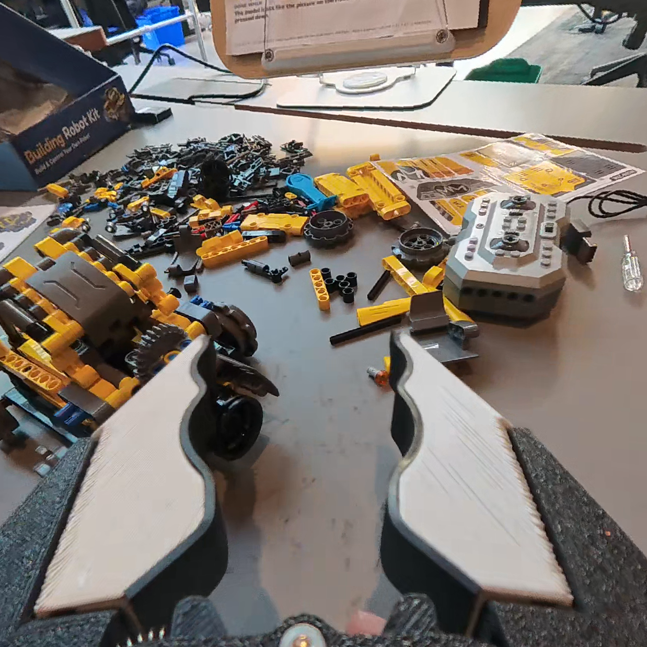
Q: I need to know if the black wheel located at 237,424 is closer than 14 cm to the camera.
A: No
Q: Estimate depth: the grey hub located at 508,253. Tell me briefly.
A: Estimated at 24.9 cm.
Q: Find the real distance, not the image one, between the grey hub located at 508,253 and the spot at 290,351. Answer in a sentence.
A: It comes to 13.7 cm.
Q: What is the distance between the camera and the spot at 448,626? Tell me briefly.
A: Looks like 6.2 cm.
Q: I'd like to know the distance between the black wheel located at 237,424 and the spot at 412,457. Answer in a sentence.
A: My estimate is 11.7 cm.
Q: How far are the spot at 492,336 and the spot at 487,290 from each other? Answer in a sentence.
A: They're about 2.8 cm apart.
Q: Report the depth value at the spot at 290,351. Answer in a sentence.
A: Its depth is about 26.1 cm.
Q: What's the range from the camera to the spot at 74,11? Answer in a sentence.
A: It's about 290.5 cm away.
